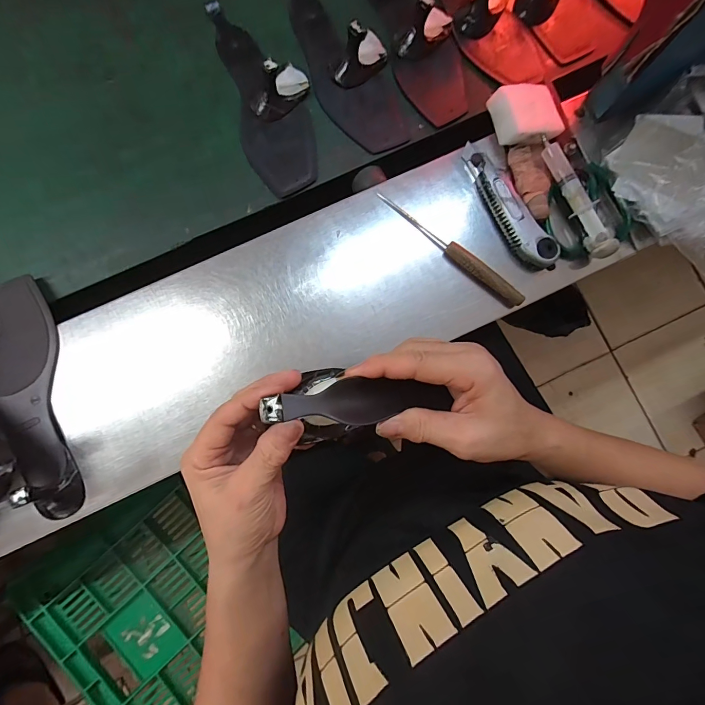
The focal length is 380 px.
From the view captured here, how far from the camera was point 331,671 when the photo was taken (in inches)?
8.21

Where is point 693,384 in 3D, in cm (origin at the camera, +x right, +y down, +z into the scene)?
(117.0, 11.0, 128.7)

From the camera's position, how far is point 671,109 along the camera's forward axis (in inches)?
17.06

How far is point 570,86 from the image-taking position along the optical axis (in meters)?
0.466

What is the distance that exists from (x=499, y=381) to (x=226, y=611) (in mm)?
242

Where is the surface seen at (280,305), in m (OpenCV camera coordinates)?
(-0.079, -0.051, 0.410)

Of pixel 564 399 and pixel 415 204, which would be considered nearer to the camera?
pixel 415 204

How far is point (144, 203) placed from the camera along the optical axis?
0.440m

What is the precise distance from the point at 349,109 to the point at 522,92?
0.198 metres

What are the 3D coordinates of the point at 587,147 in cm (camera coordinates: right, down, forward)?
(28.3, -24.7, 45.3)

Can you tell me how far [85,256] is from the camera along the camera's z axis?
1.413 feet

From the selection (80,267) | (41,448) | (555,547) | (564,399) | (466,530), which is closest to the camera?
(555,547)

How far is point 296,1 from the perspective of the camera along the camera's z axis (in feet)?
1.555

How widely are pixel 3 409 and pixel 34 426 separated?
0.036 meters

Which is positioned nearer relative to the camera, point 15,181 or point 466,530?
point 466,530

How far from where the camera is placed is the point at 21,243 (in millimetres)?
423

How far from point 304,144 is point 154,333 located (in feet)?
0.932

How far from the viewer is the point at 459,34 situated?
18.76 inches

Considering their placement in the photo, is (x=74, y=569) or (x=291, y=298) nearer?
(x=291, y=298)

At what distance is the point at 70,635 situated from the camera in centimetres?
57.7

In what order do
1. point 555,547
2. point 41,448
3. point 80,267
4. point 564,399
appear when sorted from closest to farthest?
point 555,547
point 41,448
point 80,267
point 564,399

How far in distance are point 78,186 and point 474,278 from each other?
1.536 ft

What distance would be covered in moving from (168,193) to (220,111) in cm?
12.1
